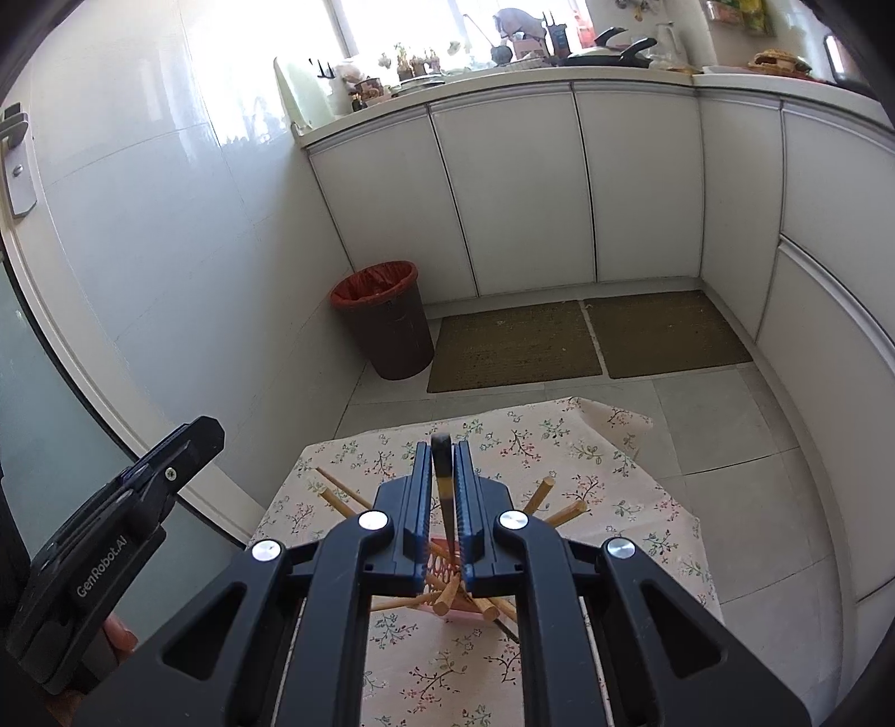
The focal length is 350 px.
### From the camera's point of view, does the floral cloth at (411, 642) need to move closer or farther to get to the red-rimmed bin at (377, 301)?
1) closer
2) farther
2)

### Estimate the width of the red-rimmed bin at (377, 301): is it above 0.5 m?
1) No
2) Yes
1)

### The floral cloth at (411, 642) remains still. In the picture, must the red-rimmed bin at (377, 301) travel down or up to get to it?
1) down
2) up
1)

